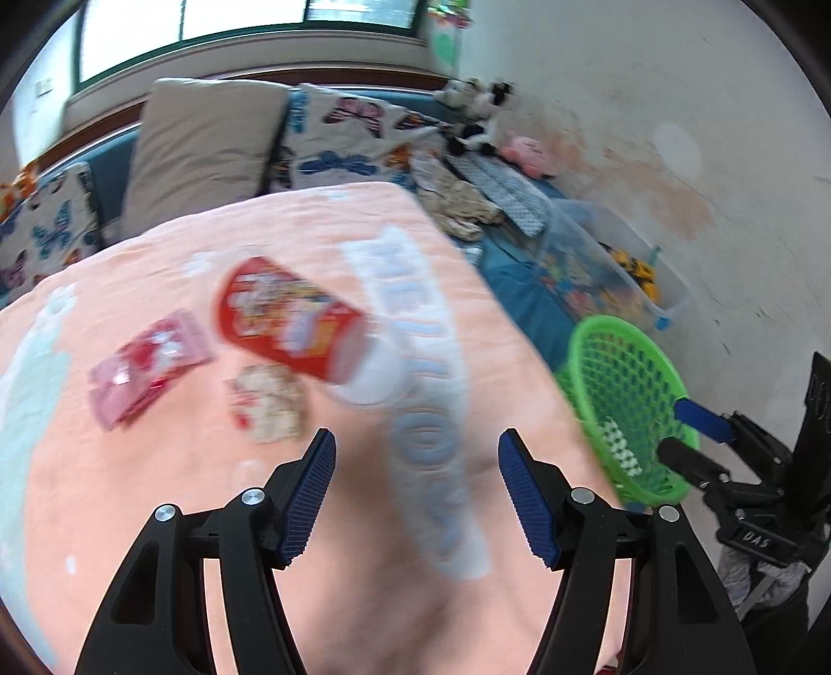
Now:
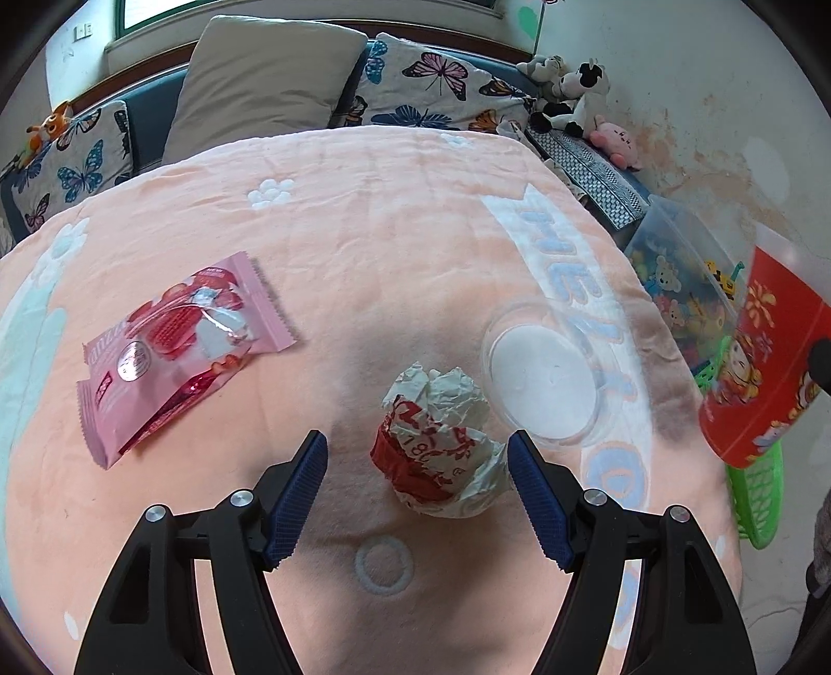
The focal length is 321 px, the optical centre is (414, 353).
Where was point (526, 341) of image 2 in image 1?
hidden
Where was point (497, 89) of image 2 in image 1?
[412, 121]
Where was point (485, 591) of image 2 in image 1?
hidden
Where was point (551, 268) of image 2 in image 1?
[384, 290]
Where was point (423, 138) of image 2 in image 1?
[307, 199]
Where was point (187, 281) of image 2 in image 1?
[149, 328]
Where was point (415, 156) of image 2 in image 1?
[296, 219]
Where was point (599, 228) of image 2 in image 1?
[450, 247]
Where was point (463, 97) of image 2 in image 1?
[379, 135]
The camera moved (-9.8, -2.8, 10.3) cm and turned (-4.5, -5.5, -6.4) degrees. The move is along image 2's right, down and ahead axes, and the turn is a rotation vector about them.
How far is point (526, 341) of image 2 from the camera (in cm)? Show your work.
In image 1: hidden, so can't triangulate
Depth by eye ≈ 18.7 cm
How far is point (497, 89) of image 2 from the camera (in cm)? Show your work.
In image 1: (412, 121)
Lens distortion: too large to triangulate
Depth by eye ≈ 75.4 cm
